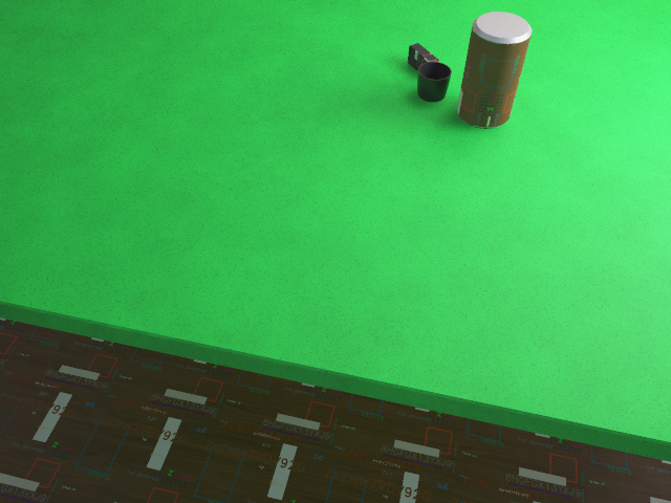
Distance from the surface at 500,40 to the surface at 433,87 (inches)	5
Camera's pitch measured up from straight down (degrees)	42
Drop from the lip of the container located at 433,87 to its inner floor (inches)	1
